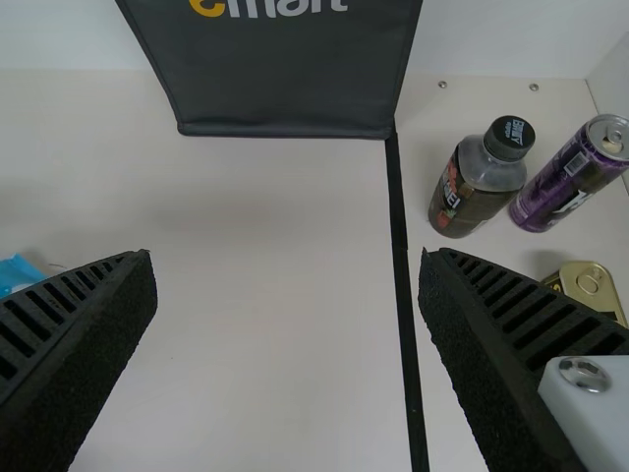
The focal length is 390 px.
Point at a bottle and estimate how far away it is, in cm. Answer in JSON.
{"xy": [476, 182], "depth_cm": 37.5}
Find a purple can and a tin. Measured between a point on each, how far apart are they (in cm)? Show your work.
Purple can: pixel (569, 177), depth ≈ 39.4 cm
Tin: pixel (590, 285), depth ≈ 41.1 cm
Offset in the image plane ≈ 11.9 cm
Depth offset = 41.1 − 39.4 = 1.7 cm
Total distance = √(offset in the image plane² + depth offset²) = √(11.9² + 1.7²) = 12.0 cm
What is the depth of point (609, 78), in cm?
56.2
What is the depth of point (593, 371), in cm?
6.1
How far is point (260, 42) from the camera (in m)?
0.413
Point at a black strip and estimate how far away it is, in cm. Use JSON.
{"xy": [403, 296], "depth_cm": 45.0}
